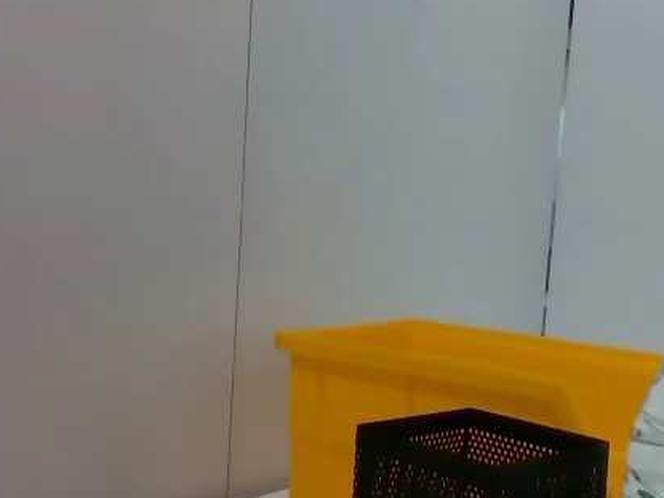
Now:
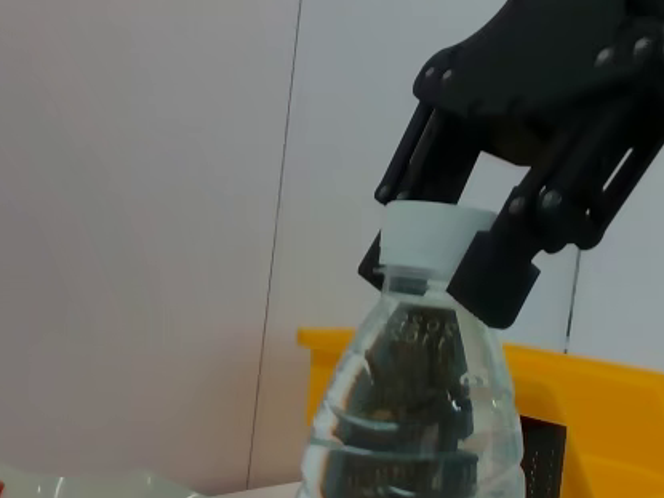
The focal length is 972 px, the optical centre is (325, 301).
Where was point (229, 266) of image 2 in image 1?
[194, 264]
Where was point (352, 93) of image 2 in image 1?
[315, 67]
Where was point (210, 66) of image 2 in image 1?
[161, 44]
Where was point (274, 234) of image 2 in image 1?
[240, 226]
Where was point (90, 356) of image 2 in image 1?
[47, 375]
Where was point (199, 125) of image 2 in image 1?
[152, 111]
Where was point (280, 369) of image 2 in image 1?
[254, 370]
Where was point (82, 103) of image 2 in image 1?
[20, 93]
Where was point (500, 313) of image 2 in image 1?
moved
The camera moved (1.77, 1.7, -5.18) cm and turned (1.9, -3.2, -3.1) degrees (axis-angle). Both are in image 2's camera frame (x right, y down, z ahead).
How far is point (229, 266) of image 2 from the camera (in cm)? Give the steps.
In image 1: (194, 264)
Lens distortion: small
Without the rotation = (194, 264) rotated by (-1.9, 3.2, 3.1) degrees = (250, 291)
Disparity in y = 291 − 266 = 25 px
Pixels from centre = 291 − 301 = -10 px
Depth = (focal length × move down − pixels from centre × move ahead) / disparity = (972 × 1.7 − (-10) × (-5.18)) / 25 = (1652.4 − 51.8) / 25 = 1600.6 / 25 = 64.0 cm
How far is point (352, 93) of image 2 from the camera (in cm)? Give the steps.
In image 1: (315, 67)
Lens distortion: small
Without the rotation = (315, 67) rotated by (-1.9, 3.2, 3.1) degrees = (381, 102)
Disparity in x = 381 − 352 = 29 px
Pixels from centre = 381 − 325 = 56 px
Depth = (focal length × move right − pixels from centre × move ahead) / disparity = (972 × 1.77 − 56 × (-5.18)) / 29 = (1720.44 − (-290.08)) / 29 = 2010.52 / 29 = 69.3 cm
